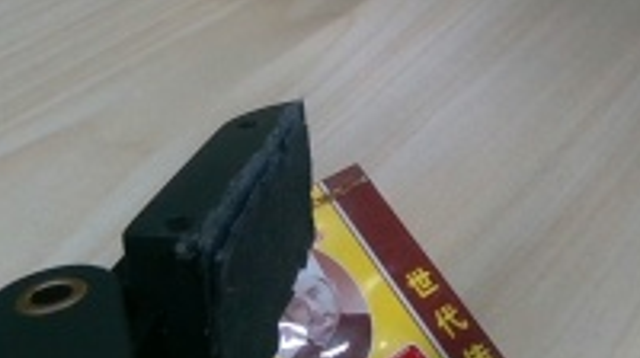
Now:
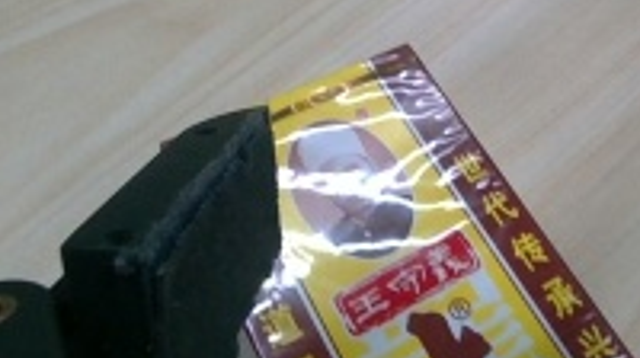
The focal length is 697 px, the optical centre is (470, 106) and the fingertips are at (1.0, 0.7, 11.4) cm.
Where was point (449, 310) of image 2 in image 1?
out of view
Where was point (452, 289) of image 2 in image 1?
out of view
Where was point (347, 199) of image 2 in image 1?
[308, 323]
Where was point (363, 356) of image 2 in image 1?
out of view
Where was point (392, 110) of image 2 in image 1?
[345, 230]
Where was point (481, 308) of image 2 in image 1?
out of view
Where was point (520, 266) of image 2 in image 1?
out of view
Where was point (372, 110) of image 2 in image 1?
[328, 231]
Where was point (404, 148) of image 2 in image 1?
[359, 268]
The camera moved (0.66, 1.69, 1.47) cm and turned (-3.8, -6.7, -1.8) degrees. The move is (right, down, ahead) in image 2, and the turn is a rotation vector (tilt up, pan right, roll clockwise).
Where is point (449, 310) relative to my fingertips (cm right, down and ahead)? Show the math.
In image 1: out of view, so can't triangulate
Depth ~ 13.0 cm
Right of the camera = (x - centre x) * depth / focal length = (449 - 470) * 13.0 / 697 = -0.4 cm
Down from the camera = (y - centre y) * depth / focal length = (310 - 106) * 13.0 / 697 = 3.8 cm
Offset = (right, down, depth) - fingertips = (-0.4, 3.8, 13.0) - (1.0, 0.7, 11.4) = (-1.4, 3.1, 1.6) cm
If I closed now, would that point be between the fingertips? no
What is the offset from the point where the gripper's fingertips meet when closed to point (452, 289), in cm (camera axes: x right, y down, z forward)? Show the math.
In image 1: out of view, so can't triangulate
Depth ~ 13.2 cm
Right of the camera = (x - centre x) * depth / focal length = (452 - 470) * 13.2 / 697 = -0.3 cm
Down from the camera = (y - centre y) * depth / focal length = (289 - 106) * 13.2 / 697 = 3.5 cm
Offset = (right, down, depth) - fingertips = (-0.3, 3.5, 13.2) - (1.0, 0.7, 11.4) = (-1.3, 2.8, 1.8) cm
If I closed now, would that point be between the fingertips? no
